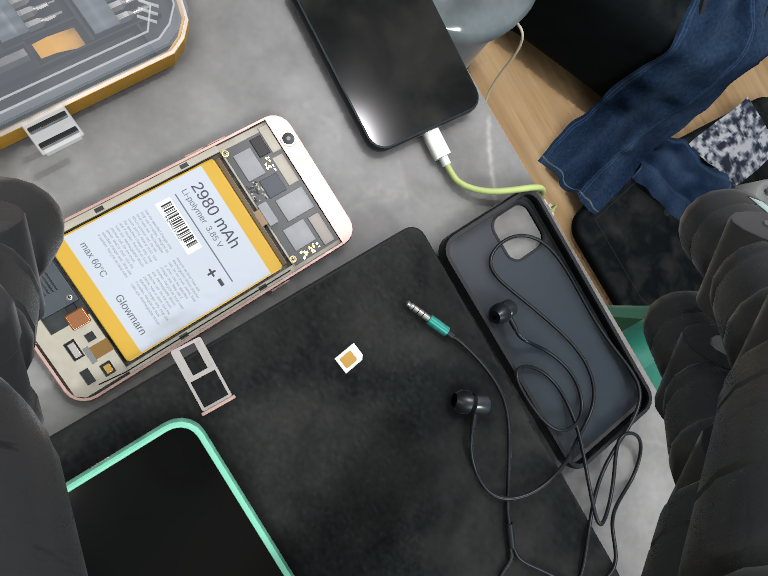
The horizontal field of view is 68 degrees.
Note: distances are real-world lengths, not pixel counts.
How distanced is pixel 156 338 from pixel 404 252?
0.12 m

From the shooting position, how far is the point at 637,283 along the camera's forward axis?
1.10 metres

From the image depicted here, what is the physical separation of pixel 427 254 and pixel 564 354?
0.11 meters

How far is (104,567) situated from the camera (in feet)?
0.74

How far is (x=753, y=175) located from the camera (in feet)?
4.00

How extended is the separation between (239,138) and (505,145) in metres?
0.15

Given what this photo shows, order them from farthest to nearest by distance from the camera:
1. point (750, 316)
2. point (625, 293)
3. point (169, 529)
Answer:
point (625, 293)
point (169, 529)
point (750, 316)

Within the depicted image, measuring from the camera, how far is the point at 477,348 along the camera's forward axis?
0.30m

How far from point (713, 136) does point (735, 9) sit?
31.8 centimetres

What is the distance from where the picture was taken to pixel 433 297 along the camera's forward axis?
0.958 feet

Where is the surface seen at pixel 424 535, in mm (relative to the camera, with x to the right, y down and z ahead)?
(20, 120, 278)

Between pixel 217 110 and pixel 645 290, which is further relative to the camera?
pixel 645 290

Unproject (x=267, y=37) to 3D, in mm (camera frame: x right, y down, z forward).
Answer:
(-61, -131, 300)

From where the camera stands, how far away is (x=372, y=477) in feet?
0.90

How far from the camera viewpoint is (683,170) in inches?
45.16

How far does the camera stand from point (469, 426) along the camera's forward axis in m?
0.29

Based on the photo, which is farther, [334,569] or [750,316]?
[334,569]

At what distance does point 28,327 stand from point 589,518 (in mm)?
291

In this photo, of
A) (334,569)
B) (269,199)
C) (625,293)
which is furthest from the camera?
(625,293)

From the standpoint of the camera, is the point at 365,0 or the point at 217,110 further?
the point at 365,0

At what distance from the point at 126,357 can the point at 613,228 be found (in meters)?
1.01

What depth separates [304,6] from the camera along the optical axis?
0.30 m

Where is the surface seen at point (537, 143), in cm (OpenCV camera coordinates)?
(29.2, -27.5, 108.8)
